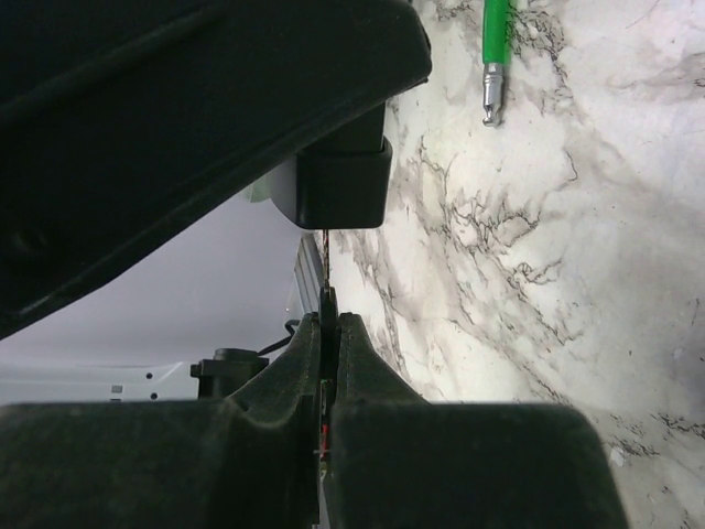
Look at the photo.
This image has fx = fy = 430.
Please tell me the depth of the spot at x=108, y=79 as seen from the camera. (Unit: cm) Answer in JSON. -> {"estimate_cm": 6.0}
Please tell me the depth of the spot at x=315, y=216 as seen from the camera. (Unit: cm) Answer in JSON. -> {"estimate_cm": 9.1}
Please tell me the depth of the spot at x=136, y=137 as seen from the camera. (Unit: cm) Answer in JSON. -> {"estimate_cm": 6.4}
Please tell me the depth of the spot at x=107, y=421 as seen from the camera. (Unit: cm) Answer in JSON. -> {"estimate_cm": 3.3}
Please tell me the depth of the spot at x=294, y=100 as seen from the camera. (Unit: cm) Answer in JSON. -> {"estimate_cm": 7.1}
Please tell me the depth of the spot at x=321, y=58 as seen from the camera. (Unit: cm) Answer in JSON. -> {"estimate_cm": 7.0}
